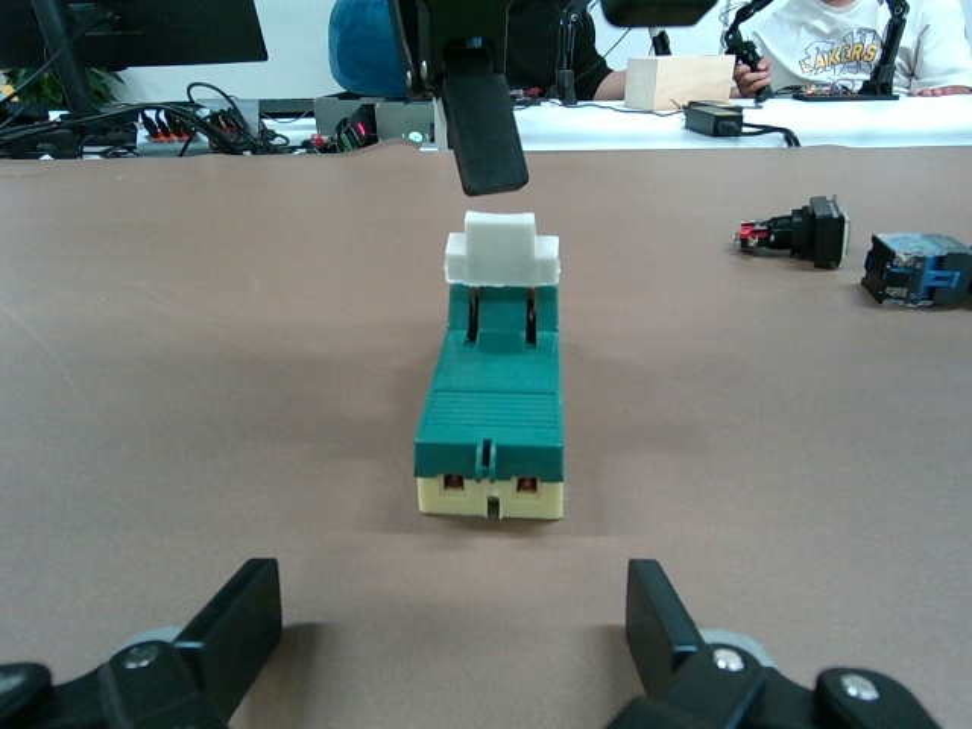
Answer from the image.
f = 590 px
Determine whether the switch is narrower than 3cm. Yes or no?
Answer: No
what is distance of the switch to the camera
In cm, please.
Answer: 18.0
